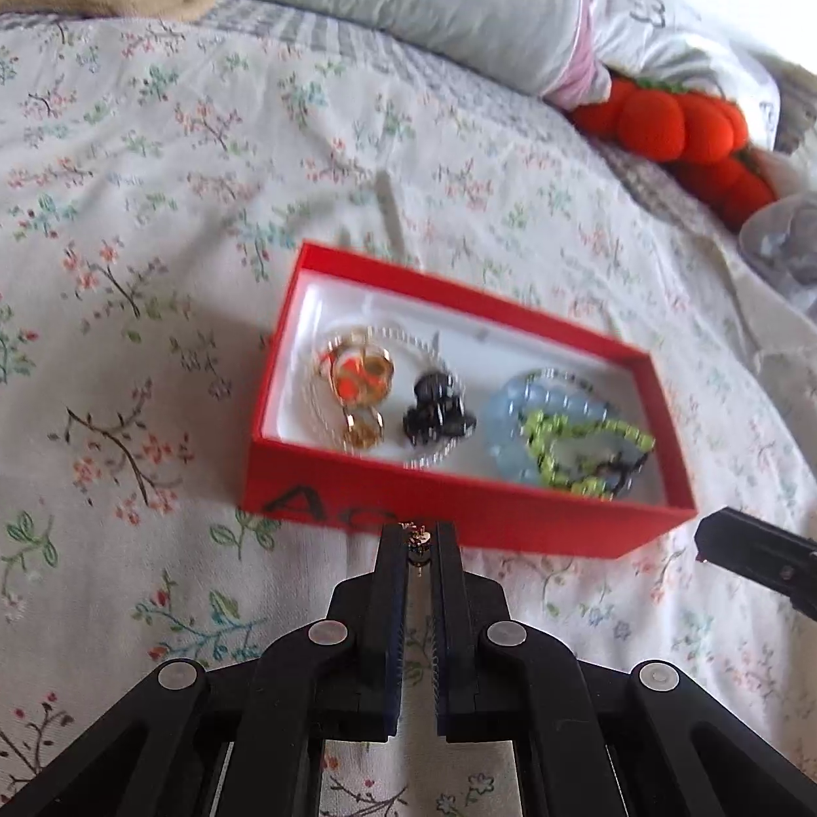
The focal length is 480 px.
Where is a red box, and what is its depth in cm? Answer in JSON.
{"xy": [294, 481], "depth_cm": 14.8}
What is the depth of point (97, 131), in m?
0.259
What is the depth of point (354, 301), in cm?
19.7
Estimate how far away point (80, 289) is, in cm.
18.0
